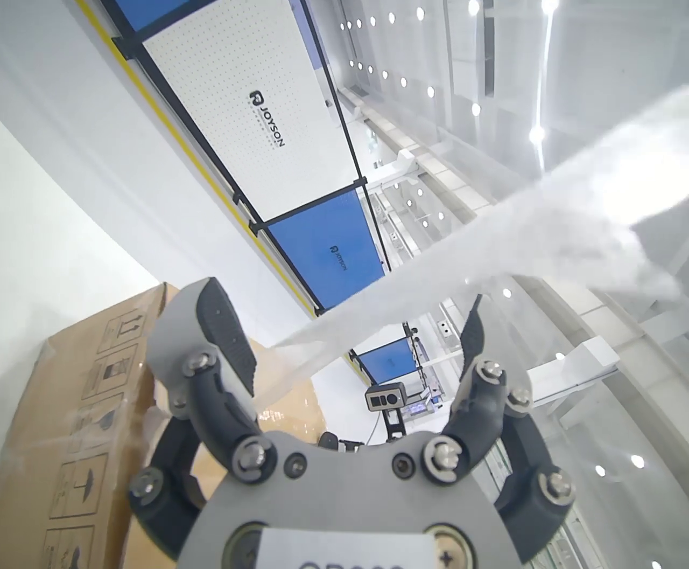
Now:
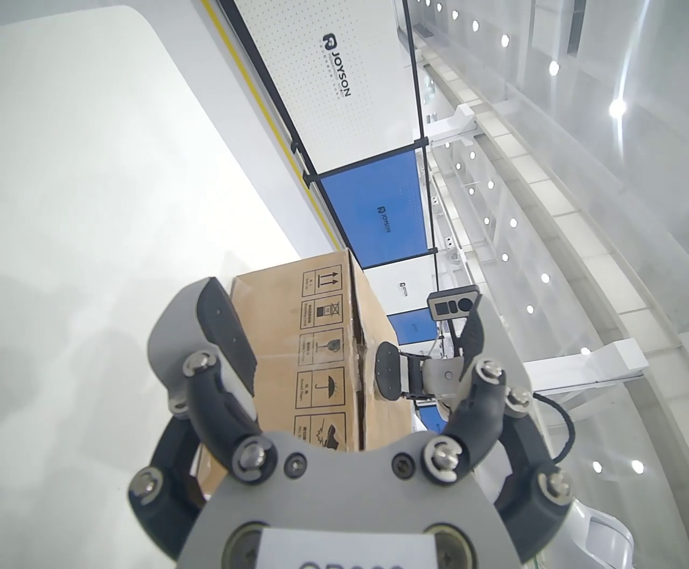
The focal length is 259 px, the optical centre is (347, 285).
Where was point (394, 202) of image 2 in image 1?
[345, 240]
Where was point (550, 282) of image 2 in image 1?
[512, 296]
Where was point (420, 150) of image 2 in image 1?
[362, 189]
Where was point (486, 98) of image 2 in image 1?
[422, 142]
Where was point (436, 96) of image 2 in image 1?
[379, 145]
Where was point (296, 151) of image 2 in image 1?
[239, 202]
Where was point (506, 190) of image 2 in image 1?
[455, 219]
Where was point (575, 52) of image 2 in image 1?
[492, 93]
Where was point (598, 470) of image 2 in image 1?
[602, 473]
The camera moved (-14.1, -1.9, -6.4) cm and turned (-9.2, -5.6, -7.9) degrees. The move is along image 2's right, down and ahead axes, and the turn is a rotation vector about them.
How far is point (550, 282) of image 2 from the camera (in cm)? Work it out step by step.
Same point in image 1: (512, 296)
Lens distortion: small
Without the rotation = (512, 296) rotated by (9.2, 5.6, 7.9) degrees = (549, 280)
Parallax in y = 280 − 282 = -2 px, too small to triangulate
Depth by eye ≈ 522.5 cm
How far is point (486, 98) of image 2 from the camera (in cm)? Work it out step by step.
Same point in image 1: (422, 142)
Lens distortion: too large to triangulate
Depth by eye ≈ 602.6 cm
